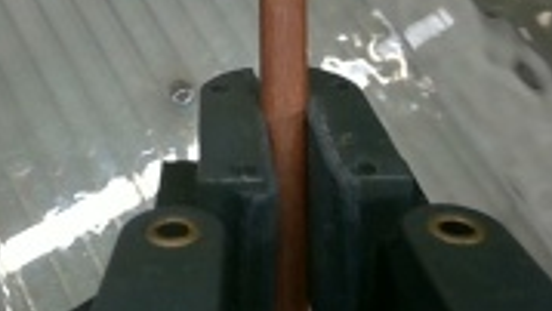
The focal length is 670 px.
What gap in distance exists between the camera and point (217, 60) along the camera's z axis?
0.699 ft

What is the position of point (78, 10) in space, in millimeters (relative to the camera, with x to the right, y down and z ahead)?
(-64, -47, 209)

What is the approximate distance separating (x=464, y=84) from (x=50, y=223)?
0.449 feet

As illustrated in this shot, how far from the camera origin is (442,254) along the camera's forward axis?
0.069 m

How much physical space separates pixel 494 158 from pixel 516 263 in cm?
16.0

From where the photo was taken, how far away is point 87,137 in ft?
0.649

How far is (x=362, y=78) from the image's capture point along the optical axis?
22.1cm

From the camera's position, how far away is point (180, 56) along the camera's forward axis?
8.30 inches

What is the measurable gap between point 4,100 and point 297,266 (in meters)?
0.138

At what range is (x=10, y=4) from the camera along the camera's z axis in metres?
0.206

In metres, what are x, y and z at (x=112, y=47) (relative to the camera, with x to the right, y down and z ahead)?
(-0.052, -0.034, 0.208)

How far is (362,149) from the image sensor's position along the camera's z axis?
0.274 feet

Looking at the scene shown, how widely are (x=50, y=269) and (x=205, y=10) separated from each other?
94 mm

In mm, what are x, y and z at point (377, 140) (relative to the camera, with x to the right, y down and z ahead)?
(13, -2, 86)

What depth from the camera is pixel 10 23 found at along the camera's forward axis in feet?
0.669

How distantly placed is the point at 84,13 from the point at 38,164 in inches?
2.04

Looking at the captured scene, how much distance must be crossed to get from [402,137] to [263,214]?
0.144 metres

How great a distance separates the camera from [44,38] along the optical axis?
20.4 cm
